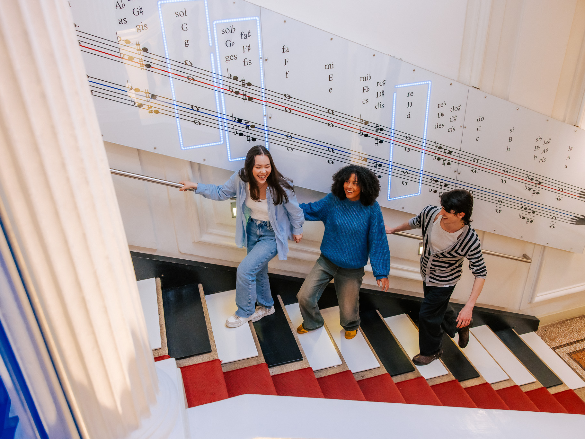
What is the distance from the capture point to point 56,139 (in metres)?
0.78

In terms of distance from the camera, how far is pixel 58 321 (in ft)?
3.01

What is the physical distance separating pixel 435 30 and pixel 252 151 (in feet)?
4.82

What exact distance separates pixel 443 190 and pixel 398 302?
3.48ft

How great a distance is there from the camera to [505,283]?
12.8 ft

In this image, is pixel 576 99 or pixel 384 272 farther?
pixel 576 99

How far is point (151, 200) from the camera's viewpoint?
8.99ft

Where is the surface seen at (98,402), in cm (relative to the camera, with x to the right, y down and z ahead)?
(-51, 48, 104)

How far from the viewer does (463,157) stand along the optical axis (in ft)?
9.98

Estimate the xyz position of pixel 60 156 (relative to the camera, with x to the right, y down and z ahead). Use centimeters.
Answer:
(-46, -13, 80)

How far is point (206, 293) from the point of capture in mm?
2992

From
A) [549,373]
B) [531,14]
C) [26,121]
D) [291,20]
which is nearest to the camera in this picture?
[26,121]

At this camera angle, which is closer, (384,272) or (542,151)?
(384,272)

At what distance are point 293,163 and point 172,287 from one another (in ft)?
4.10

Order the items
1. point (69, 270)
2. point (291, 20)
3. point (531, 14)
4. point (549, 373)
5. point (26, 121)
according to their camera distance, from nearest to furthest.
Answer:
point (26, 121)
point (69, 270)
point (291, 20)
point (531, 14)
point (549, 373)

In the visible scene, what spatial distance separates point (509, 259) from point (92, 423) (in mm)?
3648

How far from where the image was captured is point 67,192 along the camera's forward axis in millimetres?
830

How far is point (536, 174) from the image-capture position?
329 cm

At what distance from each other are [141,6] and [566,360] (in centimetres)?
462

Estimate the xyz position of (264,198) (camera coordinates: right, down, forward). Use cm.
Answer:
(-18, -13, 253)

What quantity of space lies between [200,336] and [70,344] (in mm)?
1611

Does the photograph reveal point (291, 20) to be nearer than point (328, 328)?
Yes

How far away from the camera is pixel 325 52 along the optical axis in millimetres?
2520
